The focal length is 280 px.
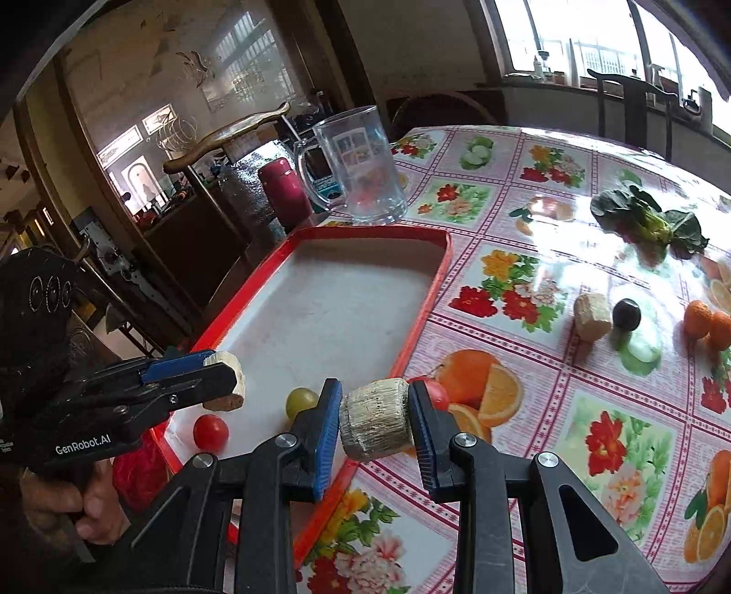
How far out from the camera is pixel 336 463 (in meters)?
0.168

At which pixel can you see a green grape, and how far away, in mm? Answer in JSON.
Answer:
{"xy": [300, 400], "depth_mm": 187}

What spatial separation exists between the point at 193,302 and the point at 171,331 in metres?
0.172

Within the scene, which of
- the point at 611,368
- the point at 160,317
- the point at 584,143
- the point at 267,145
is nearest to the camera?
the point at 611,368

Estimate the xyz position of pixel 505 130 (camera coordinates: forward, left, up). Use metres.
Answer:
(0.363, -0.226, 0.310)

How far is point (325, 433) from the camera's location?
0.085 m

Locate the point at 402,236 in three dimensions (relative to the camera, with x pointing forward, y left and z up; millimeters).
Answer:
(285, -31, 81)

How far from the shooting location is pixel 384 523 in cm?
13.4

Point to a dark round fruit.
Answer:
(626,315)

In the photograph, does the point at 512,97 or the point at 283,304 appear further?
the point at 512,97

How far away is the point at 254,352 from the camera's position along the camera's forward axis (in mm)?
262

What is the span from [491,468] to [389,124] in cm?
203.2

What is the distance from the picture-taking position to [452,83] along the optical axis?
1.175 m

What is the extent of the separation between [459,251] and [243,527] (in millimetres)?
287

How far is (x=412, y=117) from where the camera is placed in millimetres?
1482

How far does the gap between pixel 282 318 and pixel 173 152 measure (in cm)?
472.7

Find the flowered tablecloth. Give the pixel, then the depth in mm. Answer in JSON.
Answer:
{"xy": [571, 411], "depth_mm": 142}

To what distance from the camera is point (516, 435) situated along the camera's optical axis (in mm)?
147

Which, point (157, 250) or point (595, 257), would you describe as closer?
point (595, 257)

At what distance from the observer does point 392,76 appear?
1.313 m
